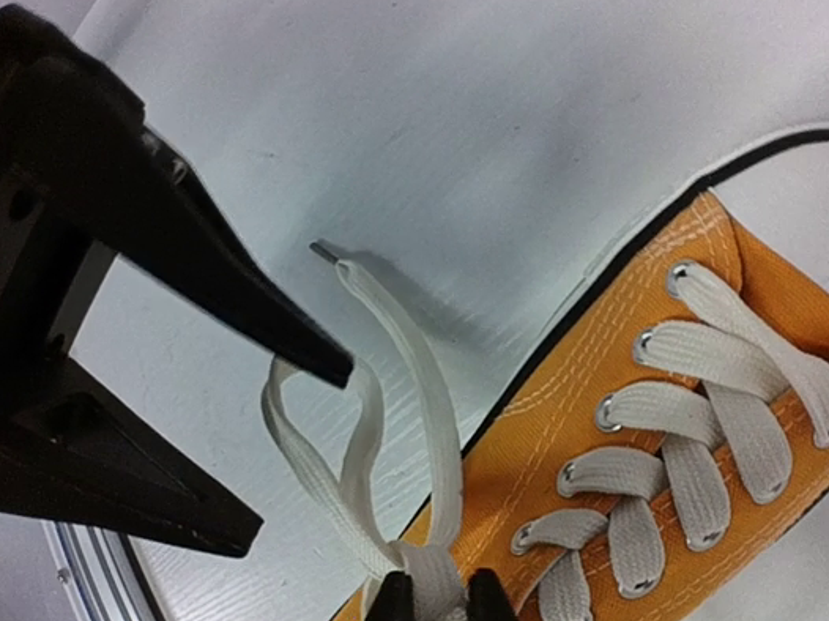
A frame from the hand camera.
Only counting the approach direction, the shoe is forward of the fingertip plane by 2.3 centimeters.
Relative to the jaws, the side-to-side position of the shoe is 5.6 centimeters to the right.
